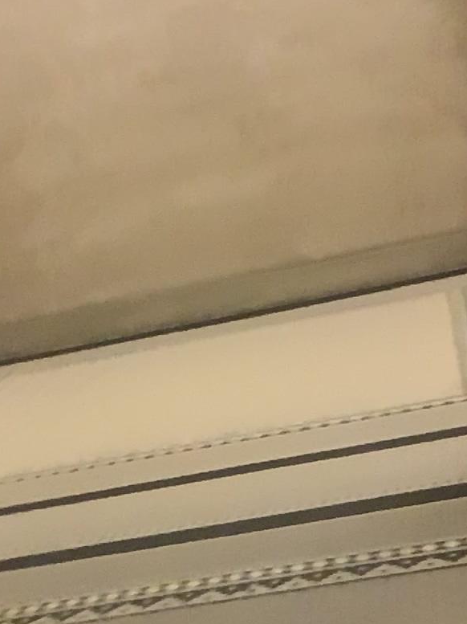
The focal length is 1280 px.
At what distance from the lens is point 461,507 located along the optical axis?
3.80 m

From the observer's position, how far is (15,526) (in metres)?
4.56

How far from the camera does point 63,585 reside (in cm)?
388

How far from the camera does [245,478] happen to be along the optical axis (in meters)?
4.54

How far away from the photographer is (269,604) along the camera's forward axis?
11.1ft
